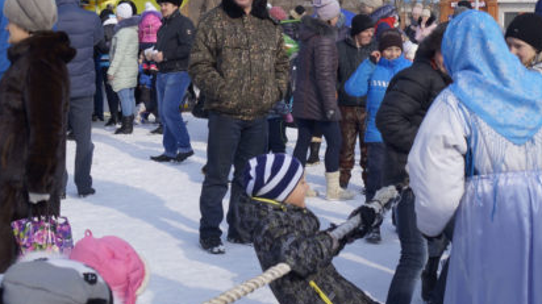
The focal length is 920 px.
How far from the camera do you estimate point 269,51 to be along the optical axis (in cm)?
696

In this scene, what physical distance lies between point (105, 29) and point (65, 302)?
44.7 ft

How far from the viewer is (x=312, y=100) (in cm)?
867

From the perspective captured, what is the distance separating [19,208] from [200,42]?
2.47 meters

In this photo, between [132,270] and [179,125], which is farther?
[179,125]

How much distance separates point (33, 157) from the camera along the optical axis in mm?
4689

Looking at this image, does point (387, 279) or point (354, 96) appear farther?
point (354, 96)

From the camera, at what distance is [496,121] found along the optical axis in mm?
3473

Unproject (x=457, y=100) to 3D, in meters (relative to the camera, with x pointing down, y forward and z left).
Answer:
(-0.20, 3.55, -0.73)

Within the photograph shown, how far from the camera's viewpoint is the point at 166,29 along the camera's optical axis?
34.7ft

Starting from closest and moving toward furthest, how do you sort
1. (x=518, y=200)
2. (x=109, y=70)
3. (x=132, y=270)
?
(x=132, y=270) → (x=518, y=200) → (x=109, y=70)

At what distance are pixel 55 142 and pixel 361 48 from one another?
521 centimetres

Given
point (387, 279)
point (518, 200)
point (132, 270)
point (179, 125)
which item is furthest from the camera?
point (179, 125)

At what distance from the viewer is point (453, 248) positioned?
12.0 ft

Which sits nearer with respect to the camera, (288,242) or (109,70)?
(288,242)

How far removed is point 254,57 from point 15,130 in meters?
2.50

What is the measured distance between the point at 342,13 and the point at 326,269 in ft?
26.6

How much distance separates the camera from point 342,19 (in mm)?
11302

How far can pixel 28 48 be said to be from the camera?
478cm

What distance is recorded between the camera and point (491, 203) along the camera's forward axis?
3467 millimetres

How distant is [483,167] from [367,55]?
595 centimetres

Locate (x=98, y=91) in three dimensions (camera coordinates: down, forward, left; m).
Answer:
(-0.97, 14.61, 2.74)

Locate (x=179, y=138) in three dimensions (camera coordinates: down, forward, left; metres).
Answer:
(-0.16, 11.07, 1.10)
